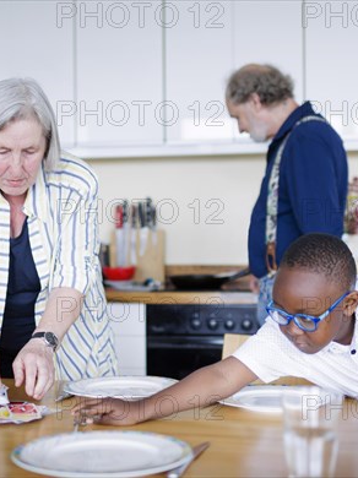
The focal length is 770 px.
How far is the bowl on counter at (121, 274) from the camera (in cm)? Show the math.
Opposite edges: (102, 274), (135, 273)
Actual size: about 13.8 cm
Size in pixels = sqrt((135 - 102)^2 + (274 - 273)^2) = 33 px
Depth = focal length * actual size / size in pixels = 770 * 13.8 / 33 = 322.0 cm
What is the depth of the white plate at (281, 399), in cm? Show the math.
Opposite edges: (222, 400), (342, 400)
Actual size: about 22.8 cm
Size in pixels = 342 - 222 = 120 px
Depth = focal length * actual size / size in pixels = 770 * 22.8 / 120 = 146.3 cm
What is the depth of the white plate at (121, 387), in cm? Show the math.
Opposite edges: (63, 388), (167, 387)
Actual size: about 21.3 cm
Size in pixels = sqrt((167 - 63)^2 + (388 - 387)^2) = 104 px
Depth = focal length * actual size / size in pixels = 770 * 21.3 / 104 = 157.7 cm
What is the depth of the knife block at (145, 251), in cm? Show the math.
Opposite edges: (109, 254), (166, 254)
Actual size: about 25.5 cm
Size in pixels = 166 - 109 = 57 px
Depth = focal length * actual size / size in pixels = 770 * 25.5 / 57 = 344.5 cm
